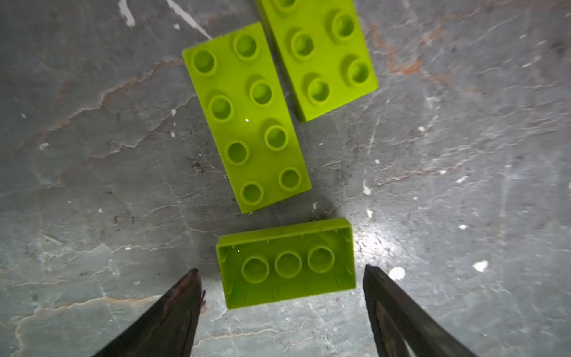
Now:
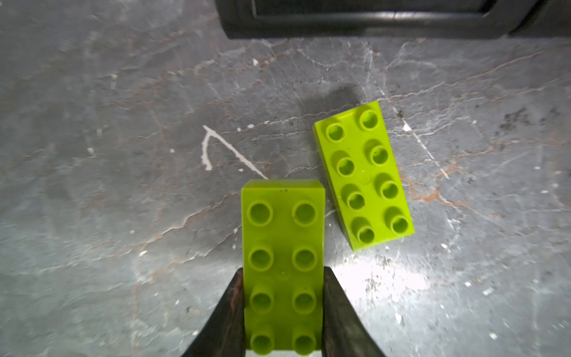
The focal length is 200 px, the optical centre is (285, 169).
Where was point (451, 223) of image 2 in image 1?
[430, 102]
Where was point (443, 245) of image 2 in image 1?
[421, 128]
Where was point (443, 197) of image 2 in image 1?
[424, 70]
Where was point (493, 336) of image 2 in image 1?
[463, 227]
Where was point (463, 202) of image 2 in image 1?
[444, 76]
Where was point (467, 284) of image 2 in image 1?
[442, 172]
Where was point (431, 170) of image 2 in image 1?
[413, 34]
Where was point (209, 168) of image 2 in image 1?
[131, 22]
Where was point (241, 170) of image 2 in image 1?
[177, 26]
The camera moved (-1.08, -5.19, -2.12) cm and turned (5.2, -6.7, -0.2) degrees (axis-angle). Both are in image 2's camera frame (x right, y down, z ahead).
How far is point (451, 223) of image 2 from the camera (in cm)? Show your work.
In image 1: (430, 102)
Lens distortion: small
With the camera's turn undone = (430, 102) rotated by (-5.2, 6.7, 0.2) degrees = (465, 117)
Parallax in y = 117 − 223 = -106 px
Pixels from centre = 117 − 169 = -52 px
Depth = (focal length × move down − pixels from centre × move ahead) ÷ parallax = (200 × (-5.19) − (-52) × (-2.12)) ÷ (-106) = (-1038 − 110.24) ÷ (-106) = -1148.24 ÷ (-106) = 10.8 cm
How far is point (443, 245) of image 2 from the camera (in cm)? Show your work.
In image 1: (421, 128)
Lens distortion: small
With the camera's turn undone = (421, 128) rotated by (-5.2, 6.7, 0.2) degrees = (456, 144)
Parallax in y = 144 − 245 = -101 px
Pixels from centre = 144 − 169 = -25 px
Depth = (focal length × move down − pixels from centre × move ahead) ÷ parallax = (200 × (-5.19) − (-25) × (-2.12)) ÷ (-101) = (-1038 − 53) ÷ (-101) = -1091 ÷ (-101) = 10.8 cm
